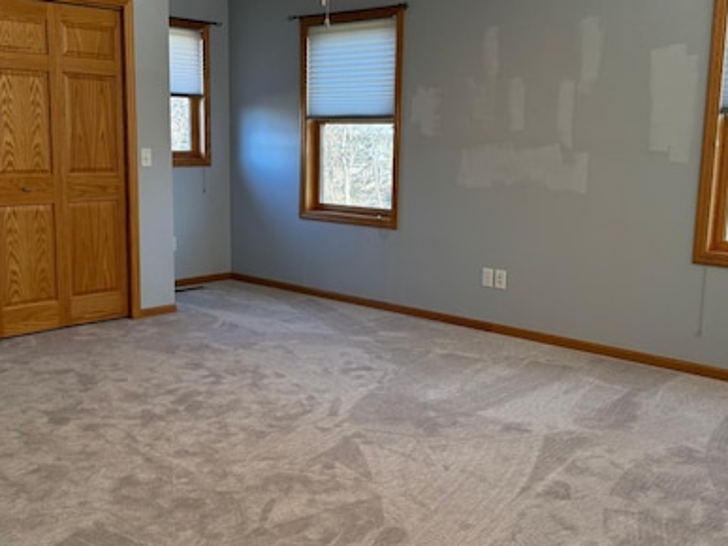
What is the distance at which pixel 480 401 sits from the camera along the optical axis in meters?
4.07

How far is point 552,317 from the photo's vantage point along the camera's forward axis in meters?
5.21

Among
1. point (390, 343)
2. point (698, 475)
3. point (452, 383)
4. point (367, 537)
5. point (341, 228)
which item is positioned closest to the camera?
point (367, 537)

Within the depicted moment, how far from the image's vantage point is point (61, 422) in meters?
3.61

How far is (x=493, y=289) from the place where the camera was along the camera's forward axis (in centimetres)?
548

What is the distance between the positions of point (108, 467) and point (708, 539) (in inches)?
87.1

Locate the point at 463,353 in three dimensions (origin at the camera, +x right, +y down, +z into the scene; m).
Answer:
(0.62, 0.50, 4.98)

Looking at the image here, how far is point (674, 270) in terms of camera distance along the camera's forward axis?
467cm

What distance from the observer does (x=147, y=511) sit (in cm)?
279

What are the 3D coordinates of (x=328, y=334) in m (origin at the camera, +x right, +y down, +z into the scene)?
(-0.24, 0.41, 5.35)

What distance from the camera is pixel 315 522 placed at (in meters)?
2.74

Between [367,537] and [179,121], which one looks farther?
[179,121]

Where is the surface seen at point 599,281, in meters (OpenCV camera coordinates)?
(1.45, 0.05, 4.97)

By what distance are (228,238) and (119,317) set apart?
1761 millimetres

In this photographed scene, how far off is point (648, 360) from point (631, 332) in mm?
192

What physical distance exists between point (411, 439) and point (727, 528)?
1.28 m

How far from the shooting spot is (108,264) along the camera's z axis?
5523 millimetres

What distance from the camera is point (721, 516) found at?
2889mm

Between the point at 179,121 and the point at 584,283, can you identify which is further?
the point at 179,121

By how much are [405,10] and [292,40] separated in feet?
3.88

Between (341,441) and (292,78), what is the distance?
12.6 ft

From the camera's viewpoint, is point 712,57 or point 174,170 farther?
point 174,170

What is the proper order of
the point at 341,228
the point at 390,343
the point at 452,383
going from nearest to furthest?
the point at 452,383
the point at 390,343
the point at 341,228
